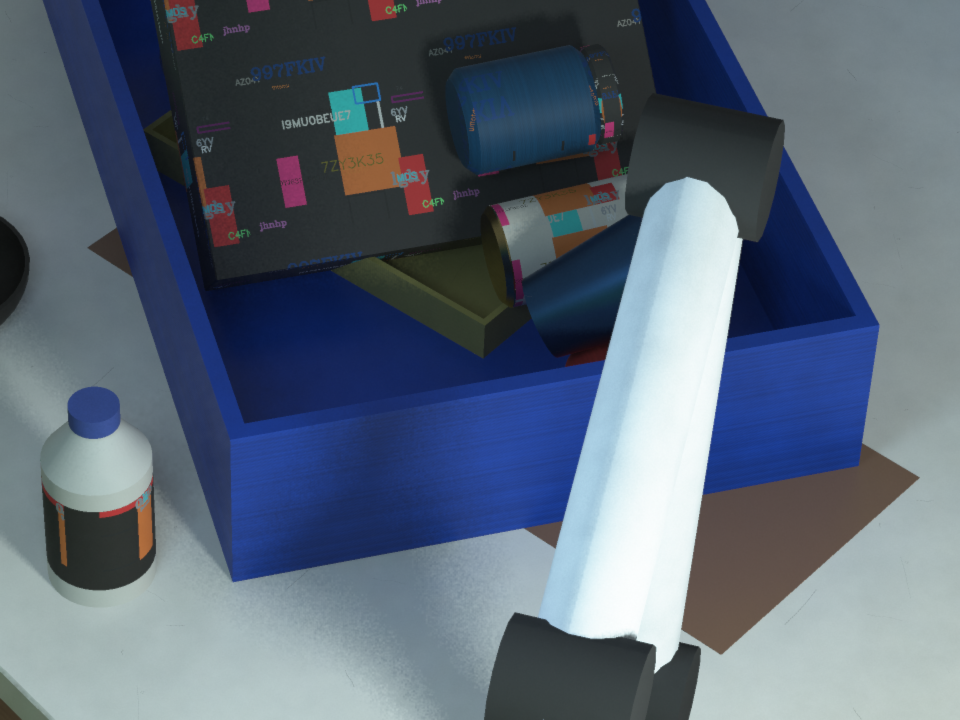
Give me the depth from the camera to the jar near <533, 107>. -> Roughly 2.29 m.
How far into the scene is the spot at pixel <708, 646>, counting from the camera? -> Roughly 2.16 m.
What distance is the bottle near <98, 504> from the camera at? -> Roughly 2.10 m.
